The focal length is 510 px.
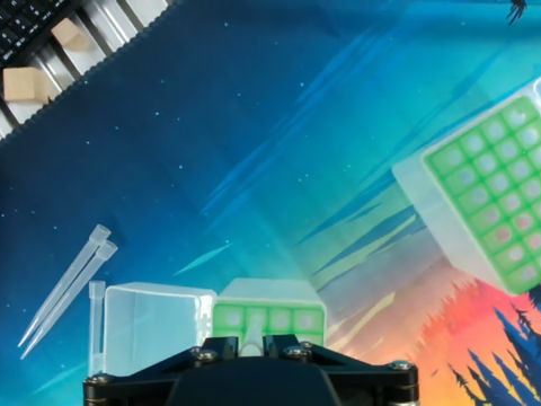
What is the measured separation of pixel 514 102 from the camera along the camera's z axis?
374 millimetres

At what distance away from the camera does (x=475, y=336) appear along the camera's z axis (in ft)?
1.673

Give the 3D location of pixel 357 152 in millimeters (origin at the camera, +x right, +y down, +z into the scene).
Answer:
(87, -50, 509)

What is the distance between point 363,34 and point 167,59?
0.195m

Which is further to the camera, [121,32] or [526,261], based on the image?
[121,32]

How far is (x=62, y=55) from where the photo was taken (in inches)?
20.25

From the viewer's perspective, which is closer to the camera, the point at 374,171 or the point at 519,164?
the point at 519,164

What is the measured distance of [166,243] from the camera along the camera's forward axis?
512 millimetres

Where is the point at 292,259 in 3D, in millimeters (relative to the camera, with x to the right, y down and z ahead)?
(22, 57, 511)

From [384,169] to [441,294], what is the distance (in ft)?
0.445

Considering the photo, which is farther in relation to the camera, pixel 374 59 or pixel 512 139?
pixel 374 59

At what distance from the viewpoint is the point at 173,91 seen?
0.510 metres

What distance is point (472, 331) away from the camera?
0.510 m

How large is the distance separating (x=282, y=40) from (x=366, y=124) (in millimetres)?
118

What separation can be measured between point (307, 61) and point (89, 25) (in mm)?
222

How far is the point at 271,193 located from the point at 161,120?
0.434ft

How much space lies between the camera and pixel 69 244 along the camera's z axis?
0.513m

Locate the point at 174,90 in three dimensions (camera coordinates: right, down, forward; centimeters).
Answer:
(-9.7, -11.2, 51.0)

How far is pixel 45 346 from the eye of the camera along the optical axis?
0.514m

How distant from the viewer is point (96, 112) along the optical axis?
51.2 centimetres

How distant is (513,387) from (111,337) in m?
0.404
